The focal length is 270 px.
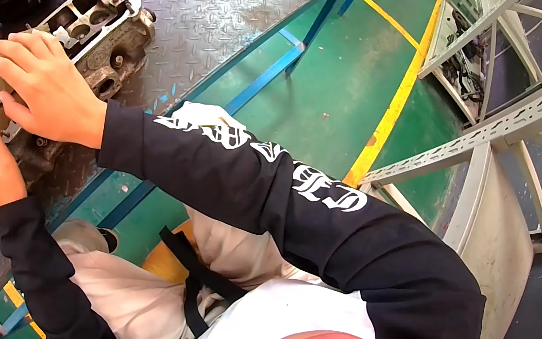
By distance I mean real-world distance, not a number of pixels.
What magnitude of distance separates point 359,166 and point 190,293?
3.414 ft

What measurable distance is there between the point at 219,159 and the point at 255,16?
1.140ft

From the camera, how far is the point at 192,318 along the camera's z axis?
1.307 feet

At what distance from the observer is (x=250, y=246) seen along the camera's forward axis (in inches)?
15.95

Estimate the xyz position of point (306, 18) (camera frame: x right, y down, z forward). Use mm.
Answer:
(222, -814, 1282)

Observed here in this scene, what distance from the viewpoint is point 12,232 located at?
0.177 metres

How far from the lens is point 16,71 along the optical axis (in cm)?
14.9

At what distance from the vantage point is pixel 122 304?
317mm

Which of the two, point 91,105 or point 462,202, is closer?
point 91,105

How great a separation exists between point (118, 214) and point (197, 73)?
0.572 m

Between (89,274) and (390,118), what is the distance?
1501 mm

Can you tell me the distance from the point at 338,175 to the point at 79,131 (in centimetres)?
112.1

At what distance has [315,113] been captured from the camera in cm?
125.0

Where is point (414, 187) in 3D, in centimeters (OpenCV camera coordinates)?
(81.5, 11.9, 134.1)

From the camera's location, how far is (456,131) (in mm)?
1590

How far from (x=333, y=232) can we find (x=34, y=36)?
0.369 metres

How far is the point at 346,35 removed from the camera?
1.446 meters

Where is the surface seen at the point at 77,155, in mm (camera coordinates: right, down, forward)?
(-306, -15, 340)

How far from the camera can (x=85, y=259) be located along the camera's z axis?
1.054 ft
